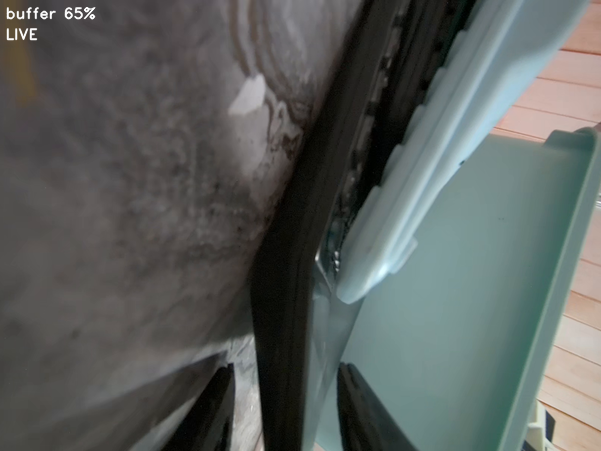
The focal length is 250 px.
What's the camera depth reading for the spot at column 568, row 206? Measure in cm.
about 16.7 cm
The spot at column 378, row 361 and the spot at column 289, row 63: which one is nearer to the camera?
the spot at column 289, row 63
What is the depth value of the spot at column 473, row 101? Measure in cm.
about 6.9 cm
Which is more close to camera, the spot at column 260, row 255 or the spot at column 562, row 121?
the spot at column 260, row 255
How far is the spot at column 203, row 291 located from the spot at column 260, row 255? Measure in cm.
about 2.1 cm
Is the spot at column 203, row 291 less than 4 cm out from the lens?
no
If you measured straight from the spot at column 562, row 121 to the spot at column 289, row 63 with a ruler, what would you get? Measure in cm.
about 67.5 cm
